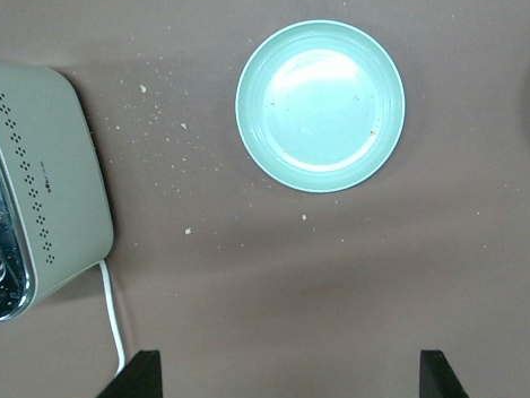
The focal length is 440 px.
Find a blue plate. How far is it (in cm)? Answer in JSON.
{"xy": [320, 95], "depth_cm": 52.7}
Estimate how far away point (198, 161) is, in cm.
54.8
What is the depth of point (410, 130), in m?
0.539
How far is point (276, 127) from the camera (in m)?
0.534
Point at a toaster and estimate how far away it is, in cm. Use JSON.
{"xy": [34, 225], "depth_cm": 40.3}
